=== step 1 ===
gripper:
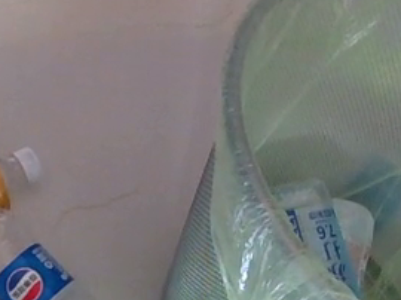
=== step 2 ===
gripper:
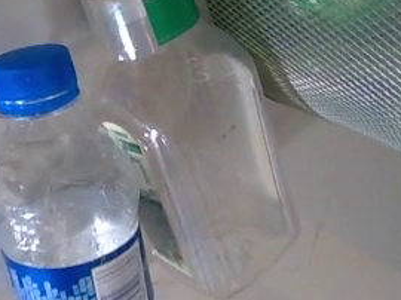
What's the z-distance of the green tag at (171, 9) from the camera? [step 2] Approx. 21.4 centimetres
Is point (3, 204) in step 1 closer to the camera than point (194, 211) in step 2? No
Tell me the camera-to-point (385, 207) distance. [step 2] Approx. 45.5 centimetres
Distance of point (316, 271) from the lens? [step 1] Approx. 22.8 centimetres
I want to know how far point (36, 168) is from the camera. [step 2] Approx. 21.5 centimetres
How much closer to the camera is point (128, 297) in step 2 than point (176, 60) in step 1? 44.0 centimetres
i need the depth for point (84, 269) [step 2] Approx. 21.0 centimetres
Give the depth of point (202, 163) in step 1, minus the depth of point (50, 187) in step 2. 37.9 centimetres
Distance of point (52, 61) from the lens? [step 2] Approx. 19.9 centimetres
